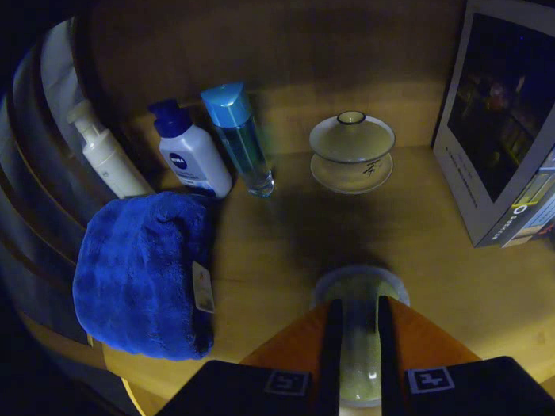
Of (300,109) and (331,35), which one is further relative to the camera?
(300,109)

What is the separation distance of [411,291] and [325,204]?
136 mm

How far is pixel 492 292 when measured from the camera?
0.163 metres

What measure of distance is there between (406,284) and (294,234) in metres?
0.121

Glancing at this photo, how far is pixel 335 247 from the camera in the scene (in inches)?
9.46

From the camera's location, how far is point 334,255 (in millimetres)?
235

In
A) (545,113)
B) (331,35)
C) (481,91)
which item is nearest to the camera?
(545,113)

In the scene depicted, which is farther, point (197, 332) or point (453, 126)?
point (453, 126)

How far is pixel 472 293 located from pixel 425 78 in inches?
10.38

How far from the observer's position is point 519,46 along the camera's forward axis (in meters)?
0.083

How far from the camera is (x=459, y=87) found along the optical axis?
190mm

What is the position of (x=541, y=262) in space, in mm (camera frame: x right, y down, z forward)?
(262, 72, 157)

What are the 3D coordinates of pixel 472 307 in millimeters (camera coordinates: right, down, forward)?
(160, 106, 163)

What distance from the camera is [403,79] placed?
0.224 meters

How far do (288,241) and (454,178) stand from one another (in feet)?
0.644

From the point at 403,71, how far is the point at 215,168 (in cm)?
23.3

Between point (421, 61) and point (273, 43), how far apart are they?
0.155 metres

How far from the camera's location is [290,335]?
0.334 ft

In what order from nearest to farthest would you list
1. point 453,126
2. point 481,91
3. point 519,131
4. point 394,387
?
point 394,387 < point 519,131 < point 481,91 < point 453,126

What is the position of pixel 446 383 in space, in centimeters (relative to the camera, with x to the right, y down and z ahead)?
(4.2, 6.1, 4.6)

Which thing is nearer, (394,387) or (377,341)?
(394,387)

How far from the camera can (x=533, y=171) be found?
4.21 inches

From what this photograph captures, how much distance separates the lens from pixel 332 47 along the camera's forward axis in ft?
0.679
